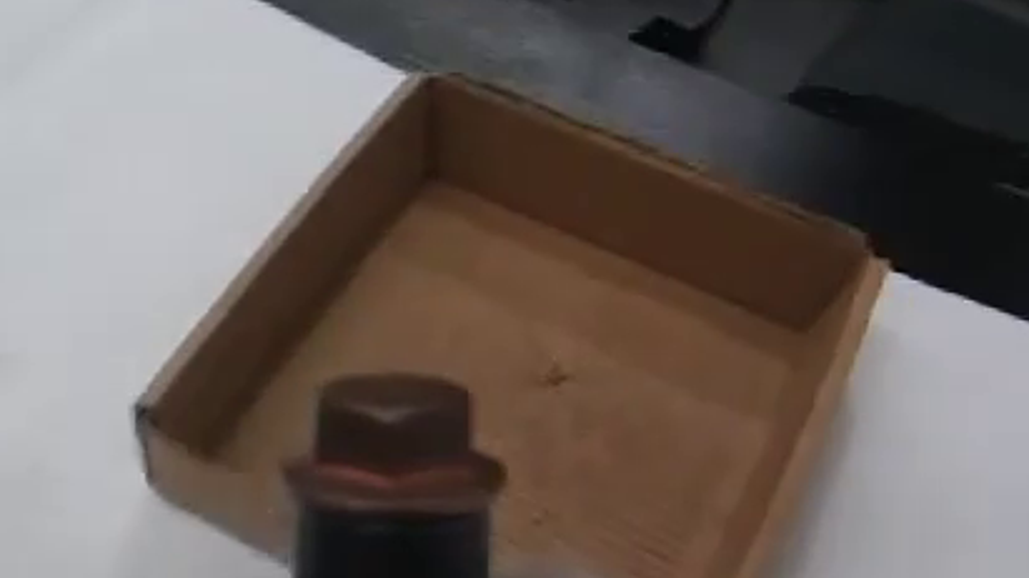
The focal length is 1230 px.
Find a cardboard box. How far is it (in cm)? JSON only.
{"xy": [564, 356], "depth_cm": 38.7}
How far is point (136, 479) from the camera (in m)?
0.348
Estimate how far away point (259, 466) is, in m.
0.354
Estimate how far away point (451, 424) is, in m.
0.118
